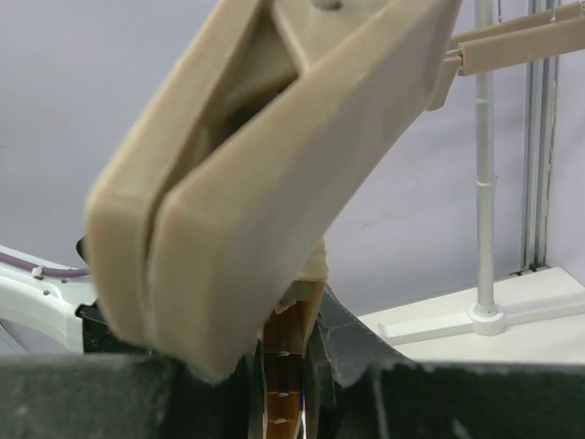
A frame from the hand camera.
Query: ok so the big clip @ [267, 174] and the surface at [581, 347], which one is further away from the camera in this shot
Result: surface at [581, 347]
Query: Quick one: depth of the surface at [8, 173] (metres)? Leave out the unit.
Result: 0.711
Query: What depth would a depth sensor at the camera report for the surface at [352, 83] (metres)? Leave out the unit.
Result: 0.063
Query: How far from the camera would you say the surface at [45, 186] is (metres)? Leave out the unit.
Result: 0.724
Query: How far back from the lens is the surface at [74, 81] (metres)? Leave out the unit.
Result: 0.663
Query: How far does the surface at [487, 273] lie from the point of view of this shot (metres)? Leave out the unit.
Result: 0.682
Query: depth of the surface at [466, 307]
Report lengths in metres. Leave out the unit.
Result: 0.763
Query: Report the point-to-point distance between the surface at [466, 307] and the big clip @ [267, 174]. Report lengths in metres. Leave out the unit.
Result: 0.786
